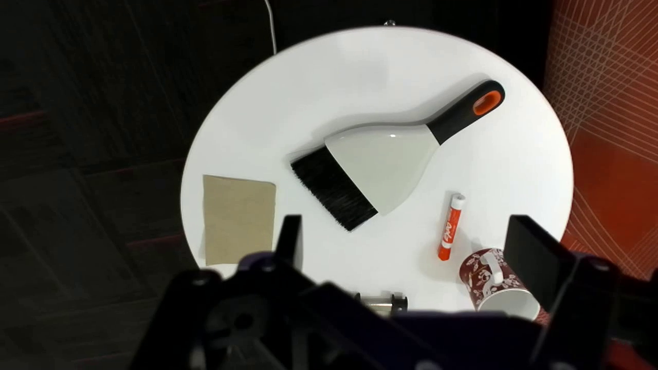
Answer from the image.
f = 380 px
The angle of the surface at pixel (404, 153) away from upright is 86°.
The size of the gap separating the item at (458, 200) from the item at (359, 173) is 2.8 in.
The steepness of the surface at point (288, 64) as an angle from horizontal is 0°.
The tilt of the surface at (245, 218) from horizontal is 1°.
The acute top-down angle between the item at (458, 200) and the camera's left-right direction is 85°.
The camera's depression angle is 59°.
